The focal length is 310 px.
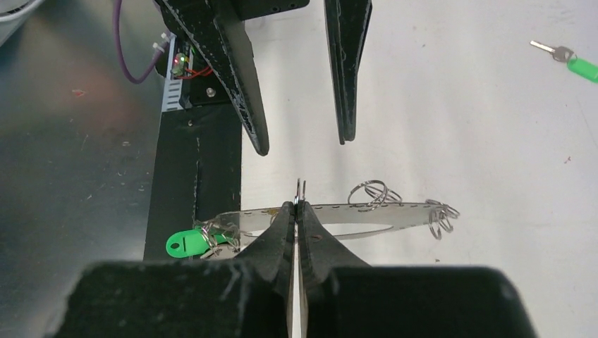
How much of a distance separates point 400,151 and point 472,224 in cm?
12.1

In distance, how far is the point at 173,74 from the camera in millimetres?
480

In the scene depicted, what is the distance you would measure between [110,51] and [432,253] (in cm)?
58.5

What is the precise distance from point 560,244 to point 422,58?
28.9 centimetres

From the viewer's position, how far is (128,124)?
45.9 centimetres

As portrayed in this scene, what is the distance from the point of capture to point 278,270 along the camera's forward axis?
7.1 centimetres

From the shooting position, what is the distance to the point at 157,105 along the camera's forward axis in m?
0.46

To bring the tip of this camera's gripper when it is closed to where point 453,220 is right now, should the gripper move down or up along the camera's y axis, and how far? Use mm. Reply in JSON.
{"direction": "down", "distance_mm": 39}

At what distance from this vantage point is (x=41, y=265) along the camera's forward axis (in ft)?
1.31

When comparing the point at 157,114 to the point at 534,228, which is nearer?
the point at 534,228

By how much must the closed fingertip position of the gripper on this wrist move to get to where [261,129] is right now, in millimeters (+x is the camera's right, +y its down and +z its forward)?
(-19, -40, 9)

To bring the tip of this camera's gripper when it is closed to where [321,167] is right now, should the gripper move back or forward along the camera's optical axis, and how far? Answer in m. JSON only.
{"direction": "forward", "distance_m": 0.249}

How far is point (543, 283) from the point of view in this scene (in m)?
0.32

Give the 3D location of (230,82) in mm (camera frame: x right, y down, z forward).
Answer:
(-31, -39, 134)

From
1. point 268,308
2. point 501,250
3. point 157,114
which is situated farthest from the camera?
point 157,114

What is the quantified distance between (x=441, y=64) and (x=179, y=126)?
38.8 centimetres

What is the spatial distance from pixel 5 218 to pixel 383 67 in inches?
22.92

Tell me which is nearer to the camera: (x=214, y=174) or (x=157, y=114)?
(x=214, y=174)

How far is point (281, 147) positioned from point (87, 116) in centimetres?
31.8

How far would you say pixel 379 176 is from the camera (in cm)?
38.5

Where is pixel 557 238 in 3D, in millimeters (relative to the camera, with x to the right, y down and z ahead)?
(288, 75, 336)

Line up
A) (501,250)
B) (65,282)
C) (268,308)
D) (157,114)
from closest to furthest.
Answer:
1. (268,308)
2. (501,250)
3. (65,282)
4. (157,114)

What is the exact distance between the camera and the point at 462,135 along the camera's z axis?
39.0 cm

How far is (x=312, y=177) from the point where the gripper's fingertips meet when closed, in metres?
0.25

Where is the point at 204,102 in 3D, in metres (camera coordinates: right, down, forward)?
(-0.141, -0.102, 0.449)

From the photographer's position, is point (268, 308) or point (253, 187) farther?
point (253, 187)

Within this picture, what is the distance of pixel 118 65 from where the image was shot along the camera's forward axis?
50.1cm
